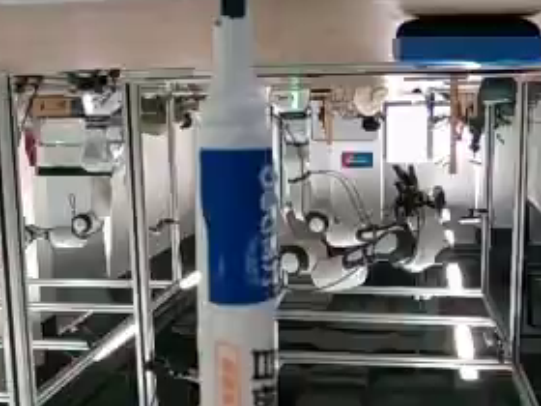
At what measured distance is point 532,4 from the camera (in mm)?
485

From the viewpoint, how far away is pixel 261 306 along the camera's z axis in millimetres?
133

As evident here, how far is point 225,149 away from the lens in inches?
5.05

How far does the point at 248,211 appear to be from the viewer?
0.425 feet

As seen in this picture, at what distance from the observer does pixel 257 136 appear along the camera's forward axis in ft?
0.422

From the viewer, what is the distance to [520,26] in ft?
1.807

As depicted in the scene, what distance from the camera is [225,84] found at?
0.129 m

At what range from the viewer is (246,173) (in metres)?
0.129
